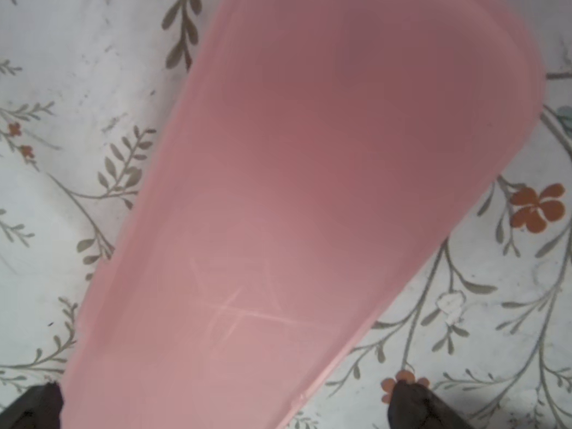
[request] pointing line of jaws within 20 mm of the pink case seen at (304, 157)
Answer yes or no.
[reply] no
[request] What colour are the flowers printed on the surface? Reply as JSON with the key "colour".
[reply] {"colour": "orange"}
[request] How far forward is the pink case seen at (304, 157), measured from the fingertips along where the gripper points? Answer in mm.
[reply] 31 mm
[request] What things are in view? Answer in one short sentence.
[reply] A smooth pink plastic-looking object on a floral-patterned surface, with dark gripper tips at the bottom edge.
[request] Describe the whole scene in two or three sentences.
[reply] A smooth pink object, wider than the gaps around it, lies diagonally across a pale surface printed with leafy stems and small flowers. A few light scratch-like marks show on its lower part. Dark, blurry gripper tips poke in at the bottom of the photo.
